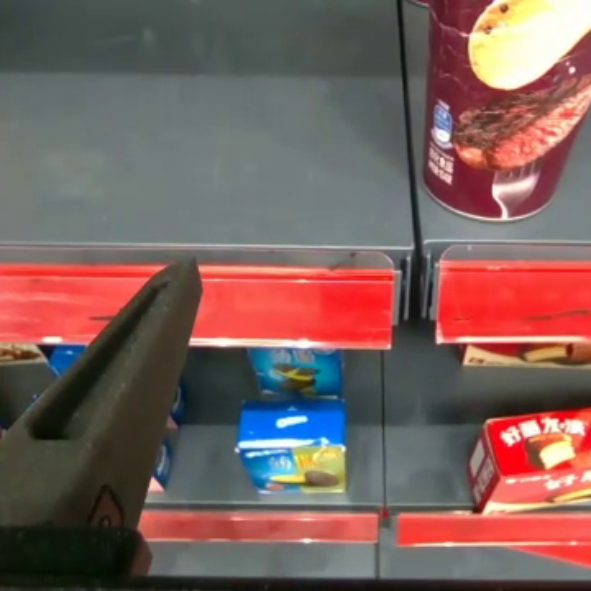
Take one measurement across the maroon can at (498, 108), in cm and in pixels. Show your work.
Real size ~ 6.2 cm
Endpoints: (425, 106), (586, 111)
Size in pixels = sqrt((586 - 425)**2 + (111 - 106)**2) = 161 px
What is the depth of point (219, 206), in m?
0.250
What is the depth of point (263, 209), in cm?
24.8
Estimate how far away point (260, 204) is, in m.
0.250
